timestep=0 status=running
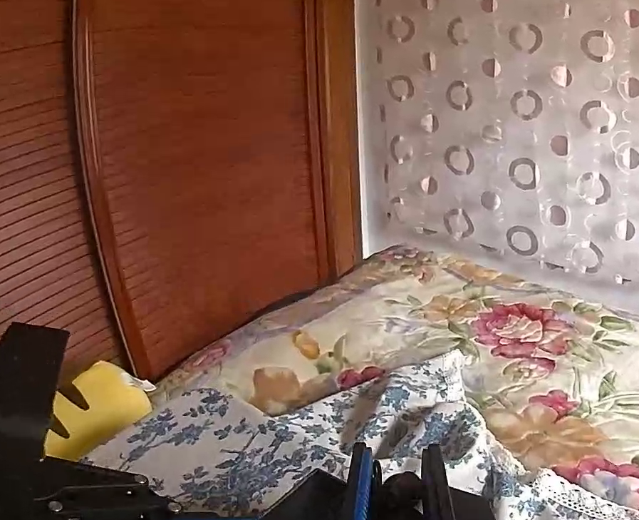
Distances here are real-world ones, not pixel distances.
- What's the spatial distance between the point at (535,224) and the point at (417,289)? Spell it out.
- Ninety-five centimetres.
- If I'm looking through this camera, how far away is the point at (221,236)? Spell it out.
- One hundred thirteen centimetres.
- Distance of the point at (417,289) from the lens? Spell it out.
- One hundred twenty-six centimetres.
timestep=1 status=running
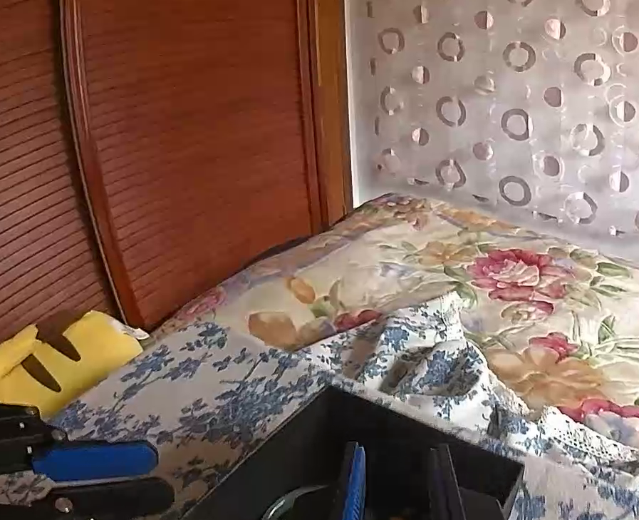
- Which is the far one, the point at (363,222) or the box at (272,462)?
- The point at (363,222).
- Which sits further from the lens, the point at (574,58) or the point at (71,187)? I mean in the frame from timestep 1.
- The point at (574,58).
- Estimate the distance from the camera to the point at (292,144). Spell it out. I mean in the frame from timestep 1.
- One hundred thirty centimetres.
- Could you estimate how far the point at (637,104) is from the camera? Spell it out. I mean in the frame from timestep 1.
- One hundred forty centimetres.
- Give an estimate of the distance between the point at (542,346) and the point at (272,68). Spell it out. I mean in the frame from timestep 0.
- One hundred three centimetres.
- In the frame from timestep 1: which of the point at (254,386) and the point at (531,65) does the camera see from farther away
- The point at (531,65).
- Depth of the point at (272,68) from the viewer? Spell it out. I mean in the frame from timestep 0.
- One hundred sixteen centimetres.
